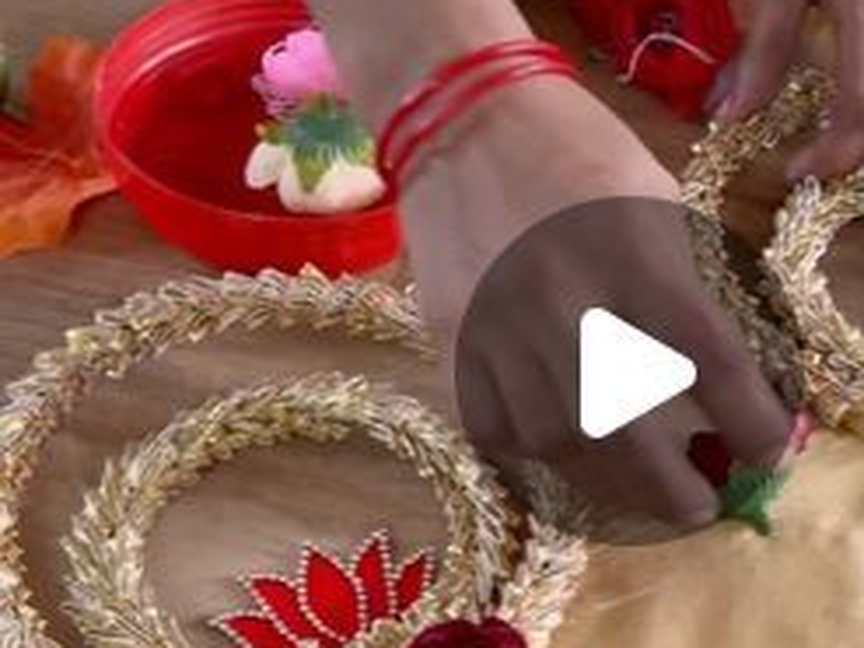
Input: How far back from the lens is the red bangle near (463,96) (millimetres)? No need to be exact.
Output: 966 mm from the camera.
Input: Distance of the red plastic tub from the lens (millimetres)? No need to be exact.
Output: It's roughly 1221 mm from the lens.
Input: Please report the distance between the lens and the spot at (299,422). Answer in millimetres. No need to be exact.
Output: Close to 1132 mm.
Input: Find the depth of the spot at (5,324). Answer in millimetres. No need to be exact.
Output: Approximately 1164 mm.
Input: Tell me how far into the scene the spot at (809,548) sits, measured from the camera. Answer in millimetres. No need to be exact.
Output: Somewhere near 1105 mm.
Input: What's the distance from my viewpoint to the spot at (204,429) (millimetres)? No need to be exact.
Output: 1117 mm.
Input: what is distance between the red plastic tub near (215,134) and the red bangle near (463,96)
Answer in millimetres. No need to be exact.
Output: Best guess: 277 mm.
